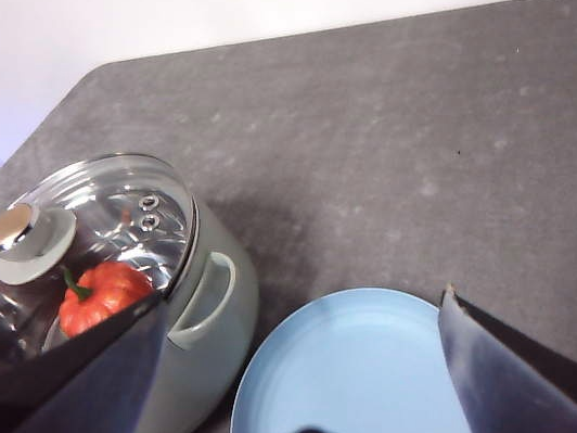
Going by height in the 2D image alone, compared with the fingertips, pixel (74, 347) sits lower.
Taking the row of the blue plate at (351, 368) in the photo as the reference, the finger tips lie above it.
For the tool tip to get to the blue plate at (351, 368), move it 4.0cm to the right, 19.6cm down and 21.4cm forward.
